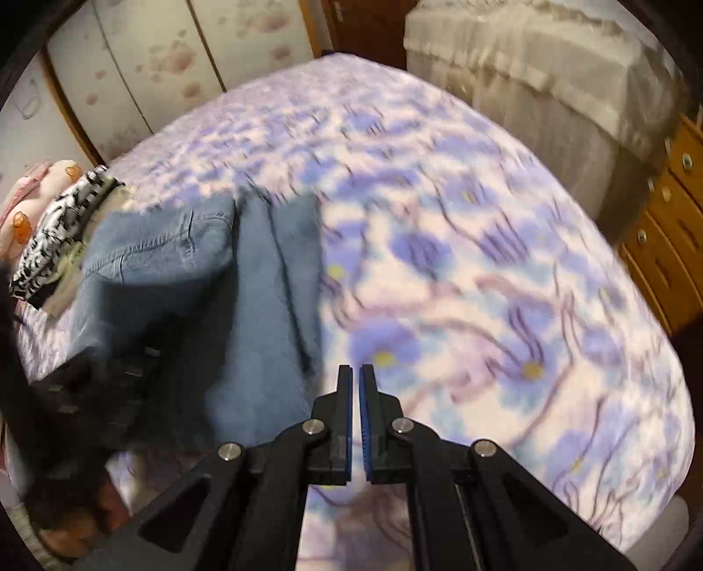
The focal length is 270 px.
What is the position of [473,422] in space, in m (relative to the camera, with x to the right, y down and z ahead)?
(0.069, 0.068, 0.131)

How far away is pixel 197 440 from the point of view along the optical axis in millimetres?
144

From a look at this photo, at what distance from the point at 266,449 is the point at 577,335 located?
19.2cm

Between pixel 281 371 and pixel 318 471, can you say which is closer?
pixel 318 471

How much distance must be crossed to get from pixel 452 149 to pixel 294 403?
0.985 ft

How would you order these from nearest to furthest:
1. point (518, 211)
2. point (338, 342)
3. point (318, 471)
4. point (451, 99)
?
point (318, 471) < point (338, 342) < point (518, 211) < point (451, 99)

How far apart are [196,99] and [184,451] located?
220.3cm

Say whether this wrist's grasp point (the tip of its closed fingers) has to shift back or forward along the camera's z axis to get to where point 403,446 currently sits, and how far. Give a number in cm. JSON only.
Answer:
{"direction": "back", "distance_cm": 5.9}

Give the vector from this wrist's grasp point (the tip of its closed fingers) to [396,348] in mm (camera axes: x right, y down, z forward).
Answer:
(27, -7, 38)

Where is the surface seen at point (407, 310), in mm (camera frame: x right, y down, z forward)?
(37, 6, 178)

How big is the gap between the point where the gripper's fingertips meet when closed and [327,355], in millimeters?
52

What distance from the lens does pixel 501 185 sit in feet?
0.727

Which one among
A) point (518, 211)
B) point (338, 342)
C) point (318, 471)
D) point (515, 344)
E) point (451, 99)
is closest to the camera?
point (318, 471)

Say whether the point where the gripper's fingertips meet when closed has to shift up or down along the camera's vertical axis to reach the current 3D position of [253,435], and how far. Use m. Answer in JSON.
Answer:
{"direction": "down", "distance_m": 0.045}

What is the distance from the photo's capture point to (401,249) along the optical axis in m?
0.203

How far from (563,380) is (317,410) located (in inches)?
5.85

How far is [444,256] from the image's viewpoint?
192mm

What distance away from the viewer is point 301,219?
23.4 cm

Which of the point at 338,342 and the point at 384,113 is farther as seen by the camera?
the point at 384,113

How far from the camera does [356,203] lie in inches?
9.32

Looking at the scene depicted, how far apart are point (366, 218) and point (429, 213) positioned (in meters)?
0.055

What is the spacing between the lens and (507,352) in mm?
145

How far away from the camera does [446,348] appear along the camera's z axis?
15.9 cm

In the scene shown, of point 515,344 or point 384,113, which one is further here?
point 384,113

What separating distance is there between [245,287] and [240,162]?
270 mm

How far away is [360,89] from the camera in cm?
42.1

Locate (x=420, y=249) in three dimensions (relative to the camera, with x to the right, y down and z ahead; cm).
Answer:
(5.3, -4.0, 20.0)
